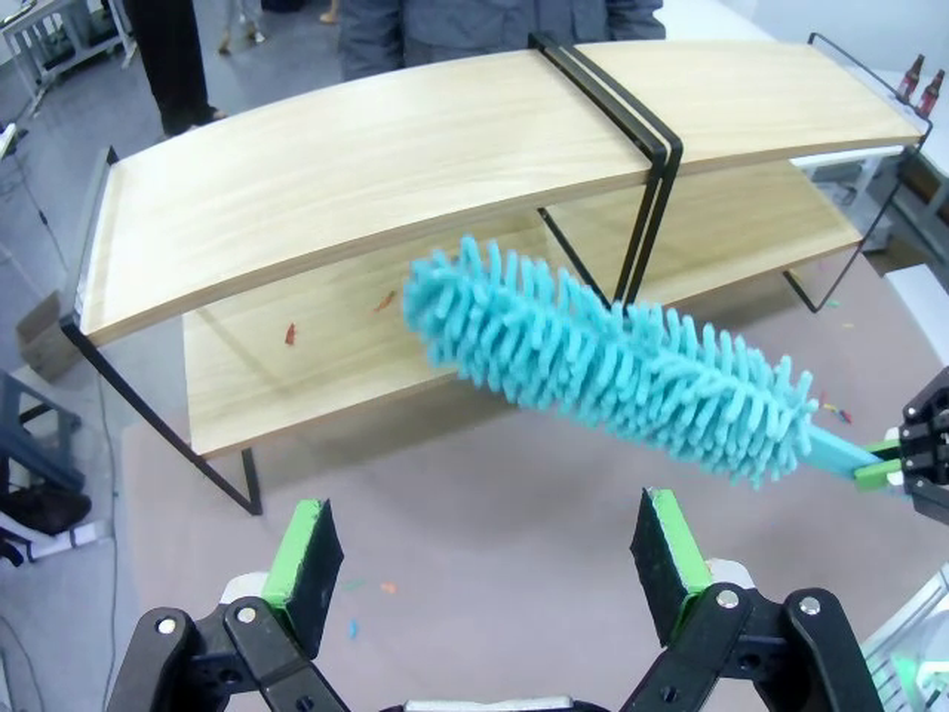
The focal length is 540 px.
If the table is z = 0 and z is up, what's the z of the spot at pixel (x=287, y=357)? Its height is 16.0 centimeters.
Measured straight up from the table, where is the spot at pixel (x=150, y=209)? Its height is 33.8 centimeters.
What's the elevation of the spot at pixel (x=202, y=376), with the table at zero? Its height is 15.9 centimeters.
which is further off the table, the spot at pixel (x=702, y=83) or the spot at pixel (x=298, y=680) It's the spot at pixel (x=298, y=680).
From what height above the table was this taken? It's 56.6 centimeters up.
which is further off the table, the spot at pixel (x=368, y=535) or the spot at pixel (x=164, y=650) It's the spot at pixel (x=164, y=650).
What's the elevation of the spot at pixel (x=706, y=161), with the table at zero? It's 33.9 centimeters up.
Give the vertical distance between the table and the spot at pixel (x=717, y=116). It's 34.0 centimeters up.
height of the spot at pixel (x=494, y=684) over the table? Its height is 0.0 centimeters.
